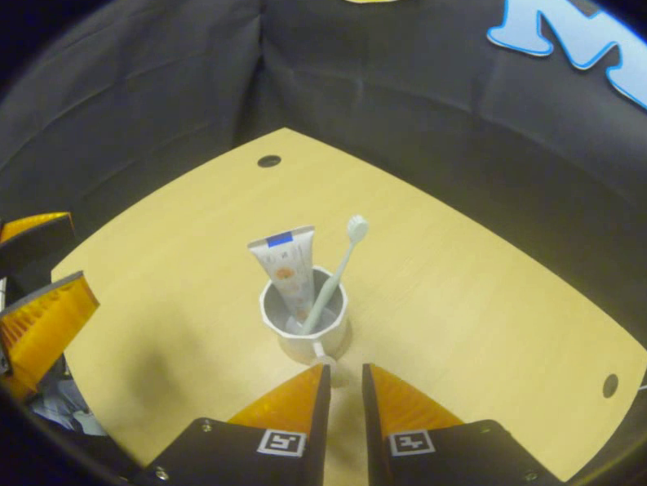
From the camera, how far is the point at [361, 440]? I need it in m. 0.213
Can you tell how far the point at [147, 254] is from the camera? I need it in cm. 42.0
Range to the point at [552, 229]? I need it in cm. 36.4
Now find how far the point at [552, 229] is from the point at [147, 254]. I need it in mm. 785
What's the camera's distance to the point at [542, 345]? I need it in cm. 26.0
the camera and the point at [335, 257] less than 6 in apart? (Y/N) N
